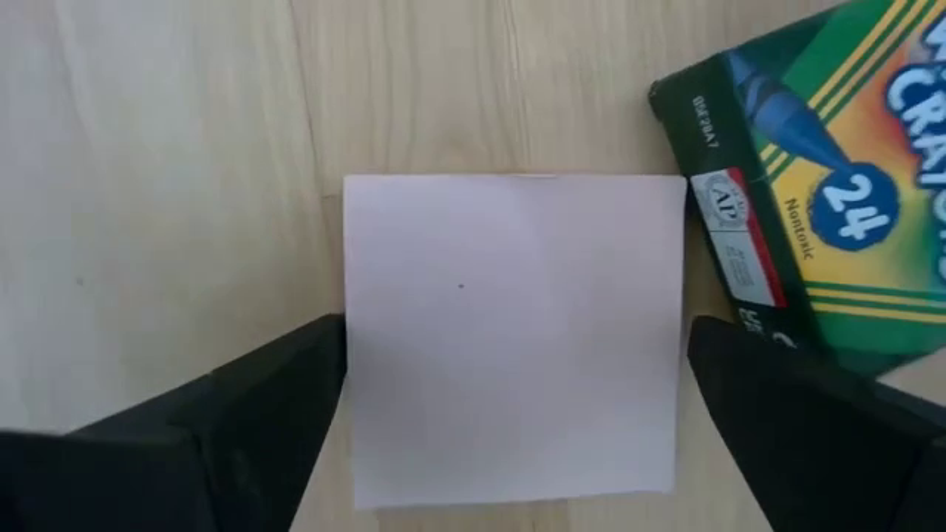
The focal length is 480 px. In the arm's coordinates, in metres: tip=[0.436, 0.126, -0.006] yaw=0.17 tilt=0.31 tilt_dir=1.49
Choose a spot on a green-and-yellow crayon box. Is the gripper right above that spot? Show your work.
Green-and-yellow crayon box: pixel (828, 192)
Spot straight below the gripper: (520, 349)
Error right in the image ≈ 0.057 m
Error up in the image ≈ 0.035 m
Image right, in the arm's axes = (cos(yaw), sin(yaw)) = (cos(0.17), sin(0.17)) = (0.986, 0.169)
Image up, in the arm's axes = (-sin(yaw), cos(yaw)) = (-0.169, 0.986)
Move = error right * image right + error up * image up = 0.057 * (0.986, 0.169) + 0.035 * (-0.169, 0.986) = (0.050, 0.044) m
Goal = tip + move = (0.436, 0.126) + (0.050, 0.044) = (0.486, 0.170) m
Length of the move = sqrt(0.050^2 + 0.044^2) = 0.067 m
Lined up (within 0.02 m)? 0.067 >= 0.02, so no
